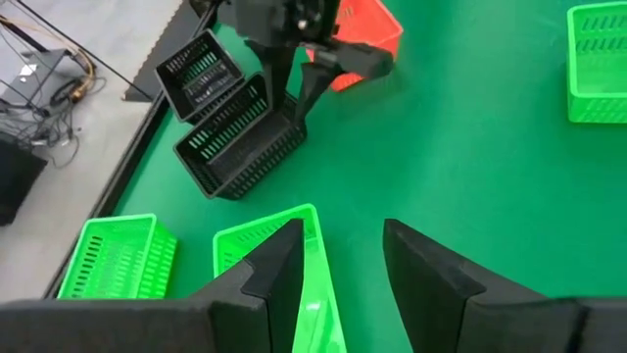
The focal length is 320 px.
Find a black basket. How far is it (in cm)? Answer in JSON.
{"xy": [242, 140], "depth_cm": 46.1}
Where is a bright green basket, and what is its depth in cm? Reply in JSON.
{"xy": [598, 21], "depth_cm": 31.9}
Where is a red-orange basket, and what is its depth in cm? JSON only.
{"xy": [370, 27], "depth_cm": 46.1}
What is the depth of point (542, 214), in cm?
30.1
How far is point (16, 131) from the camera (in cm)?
233.8
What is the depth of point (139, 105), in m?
2.158
